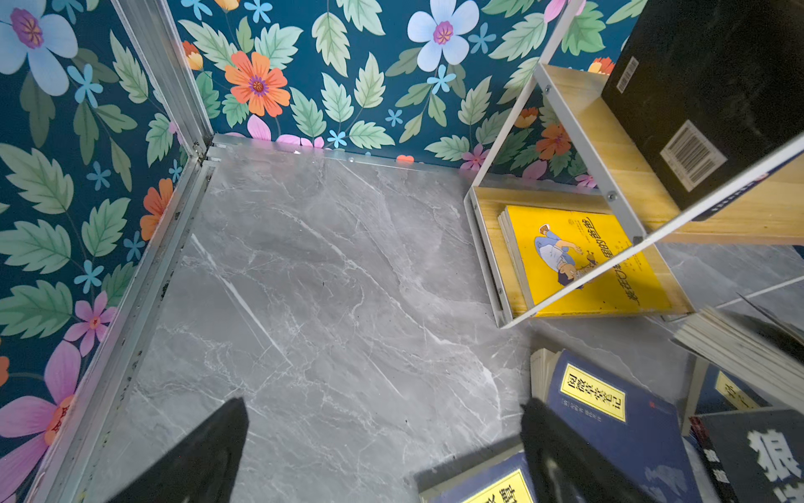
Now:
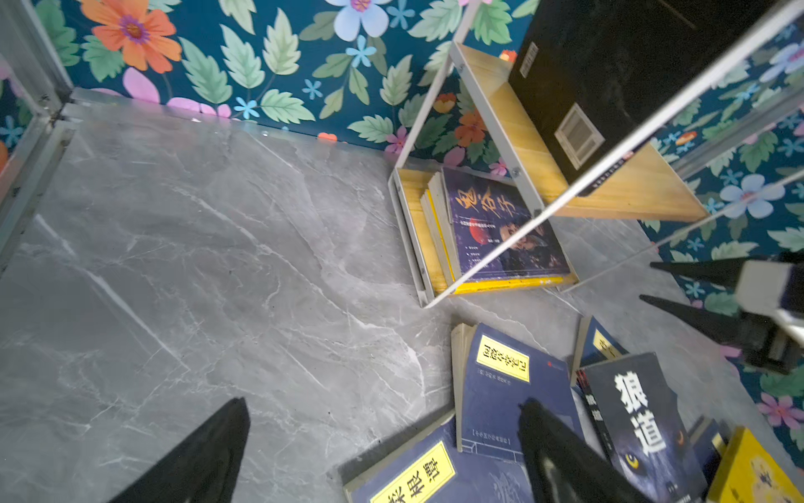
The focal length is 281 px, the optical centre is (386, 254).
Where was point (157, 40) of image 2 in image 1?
[273, 92]
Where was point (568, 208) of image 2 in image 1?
[678, 234]
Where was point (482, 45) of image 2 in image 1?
[569, 58]
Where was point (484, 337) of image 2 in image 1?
[569, 366]
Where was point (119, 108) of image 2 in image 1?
[244, 147]
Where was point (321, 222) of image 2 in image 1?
[400, 240]
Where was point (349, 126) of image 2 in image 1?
[426, 147]
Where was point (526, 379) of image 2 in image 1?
[622, 418]
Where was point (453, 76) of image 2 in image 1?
[536, 91]
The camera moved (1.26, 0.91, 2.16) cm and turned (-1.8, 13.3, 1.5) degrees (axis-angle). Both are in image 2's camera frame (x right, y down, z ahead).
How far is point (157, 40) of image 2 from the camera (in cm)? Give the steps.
Same point in image 1: (273, 92)
Lens distortion: small, but non-square pixels can throw off triangulation
Depth ≈ 34.0 cm
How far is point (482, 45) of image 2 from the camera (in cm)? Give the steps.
Same point in image 1: (569, 58)
Lens distortion: small, but non-square pixels can throw off triangulation
Depth ≈ 40.8 cm
